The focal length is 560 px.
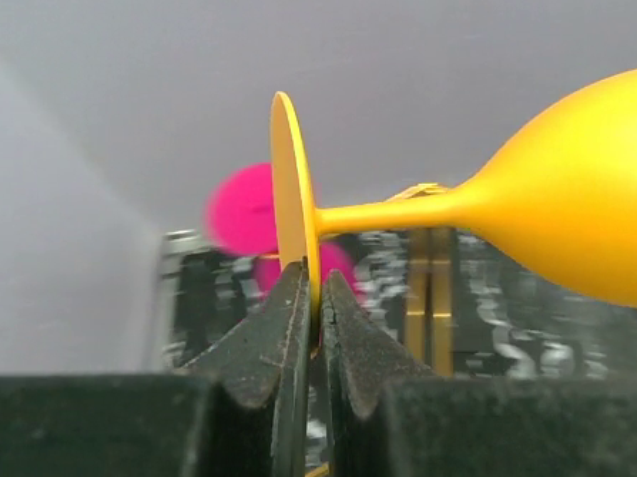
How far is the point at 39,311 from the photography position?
517mm

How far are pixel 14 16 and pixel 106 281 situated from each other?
0.292 metres

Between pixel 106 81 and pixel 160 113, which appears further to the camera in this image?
pixel 160 113

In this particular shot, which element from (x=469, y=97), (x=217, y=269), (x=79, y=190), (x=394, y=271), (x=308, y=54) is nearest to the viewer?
(x=308, y=54)

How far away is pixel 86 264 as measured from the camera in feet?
1.961

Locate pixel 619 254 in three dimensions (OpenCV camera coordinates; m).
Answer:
(0.080, 0.004, 0.147)

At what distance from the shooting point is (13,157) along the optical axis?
50.4 cm

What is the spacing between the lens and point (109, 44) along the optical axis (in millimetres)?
491

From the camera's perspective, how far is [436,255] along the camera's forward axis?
382 millimetres

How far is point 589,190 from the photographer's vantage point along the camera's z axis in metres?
0.145

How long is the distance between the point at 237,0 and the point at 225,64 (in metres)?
0.071

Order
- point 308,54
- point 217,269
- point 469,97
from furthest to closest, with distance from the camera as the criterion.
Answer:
point 217,269 > point 469,97 > point 308,54

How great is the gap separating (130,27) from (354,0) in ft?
0.643

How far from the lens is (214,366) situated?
83 mm

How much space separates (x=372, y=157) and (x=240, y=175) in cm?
26.7

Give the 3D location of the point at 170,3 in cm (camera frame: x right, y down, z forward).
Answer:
(-12.5, -19.8, 45.9)

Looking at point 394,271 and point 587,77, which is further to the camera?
point 394,271

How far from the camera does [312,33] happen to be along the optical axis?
492 millimetres

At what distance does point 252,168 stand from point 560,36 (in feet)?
1.046

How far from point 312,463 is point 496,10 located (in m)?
0.464

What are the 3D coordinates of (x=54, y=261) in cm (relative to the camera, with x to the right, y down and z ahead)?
(-25.7, 2.2, 54.7)

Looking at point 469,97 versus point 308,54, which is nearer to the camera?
point 308,54

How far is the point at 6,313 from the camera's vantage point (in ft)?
1.561
